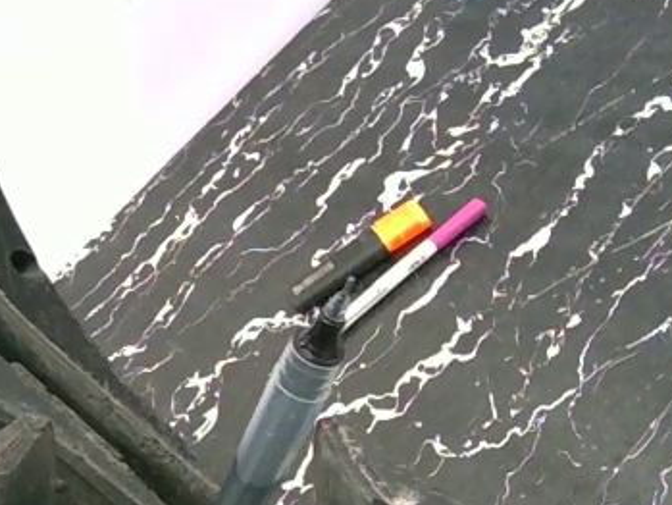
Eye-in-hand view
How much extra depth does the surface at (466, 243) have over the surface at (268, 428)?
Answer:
About 413 millimeters.
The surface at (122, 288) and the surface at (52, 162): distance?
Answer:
~149 millimeters
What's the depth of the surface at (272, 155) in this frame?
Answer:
Close to 716 millimeters.
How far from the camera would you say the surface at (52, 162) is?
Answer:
Looks like 739 millimeters.
